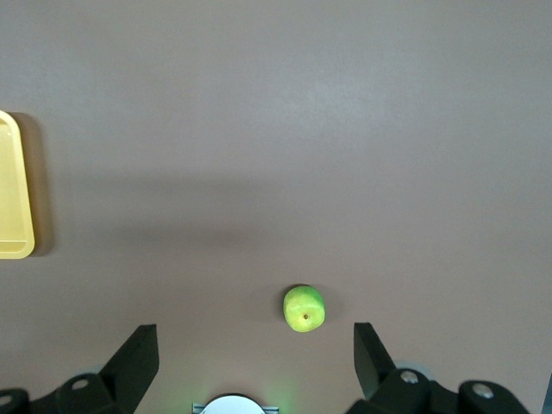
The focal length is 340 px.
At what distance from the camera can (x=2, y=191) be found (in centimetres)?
60.8

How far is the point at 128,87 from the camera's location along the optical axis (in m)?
0.573

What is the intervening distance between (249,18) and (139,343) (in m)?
0.560

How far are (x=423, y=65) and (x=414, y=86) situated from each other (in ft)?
0.123

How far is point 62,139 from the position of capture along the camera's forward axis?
23.28 inches

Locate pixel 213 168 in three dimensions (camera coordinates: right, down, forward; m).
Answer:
(-0.117, -0.072, 0.606)

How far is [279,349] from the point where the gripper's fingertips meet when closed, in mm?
579

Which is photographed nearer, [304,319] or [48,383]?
[304,319]

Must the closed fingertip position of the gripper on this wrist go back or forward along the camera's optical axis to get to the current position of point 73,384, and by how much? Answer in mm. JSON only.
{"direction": "back", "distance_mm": 61}

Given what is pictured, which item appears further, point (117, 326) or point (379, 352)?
point (117, 326)

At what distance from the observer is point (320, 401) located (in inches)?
28.47

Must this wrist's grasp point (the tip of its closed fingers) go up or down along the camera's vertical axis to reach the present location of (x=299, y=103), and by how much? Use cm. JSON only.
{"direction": "up", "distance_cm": 24.2}

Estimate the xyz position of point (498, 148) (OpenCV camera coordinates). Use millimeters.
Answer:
(403, -109, 603)

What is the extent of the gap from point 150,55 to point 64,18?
149 mm

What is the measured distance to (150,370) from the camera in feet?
0.462

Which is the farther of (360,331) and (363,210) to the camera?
(363,210)

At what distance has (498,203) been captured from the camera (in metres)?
0.627

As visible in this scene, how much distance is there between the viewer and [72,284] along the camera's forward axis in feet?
2.146

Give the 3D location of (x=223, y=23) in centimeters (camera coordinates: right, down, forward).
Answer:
(-9.0, -30.8, 55.2)

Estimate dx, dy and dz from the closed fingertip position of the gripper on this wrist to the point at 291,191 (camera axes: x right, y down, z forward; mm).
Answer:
(35, -92, 453)

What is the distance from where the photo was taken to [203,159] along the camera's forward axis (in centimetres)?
60.3

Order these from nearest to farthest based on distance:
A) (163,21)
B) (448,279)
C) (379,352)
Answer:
(379,352) < (163,21) < (448,279)

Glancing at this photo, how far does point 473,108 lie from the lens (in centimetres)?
58.7

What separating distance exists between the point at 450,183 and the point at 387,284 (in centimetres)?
22.7

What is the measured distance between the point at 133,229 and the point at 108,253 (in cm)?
7.1

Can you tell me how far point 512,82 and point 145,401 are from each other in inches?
37.67

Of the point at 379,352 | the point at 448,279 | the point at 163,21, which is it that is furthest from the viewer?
the point at 448,279
